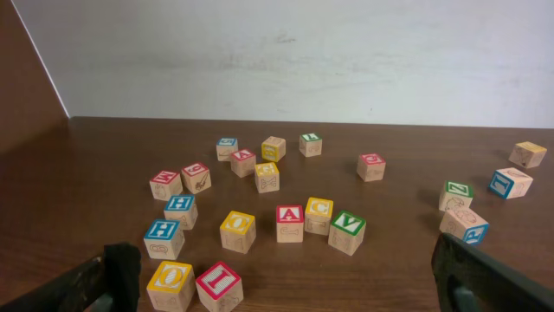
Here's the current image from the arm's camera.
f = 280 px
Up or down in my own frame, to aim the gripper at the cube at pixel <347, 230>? down
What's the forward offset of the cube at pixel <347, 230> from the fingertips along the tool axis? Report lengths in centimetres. 16.2
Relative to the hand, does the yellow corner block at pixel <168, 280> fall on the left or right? left
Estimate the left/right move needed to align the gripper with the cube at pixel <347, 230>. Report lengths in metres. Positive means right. 0.075
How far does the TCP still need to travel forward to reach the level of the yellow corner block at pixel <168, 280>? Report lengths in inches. 4.0
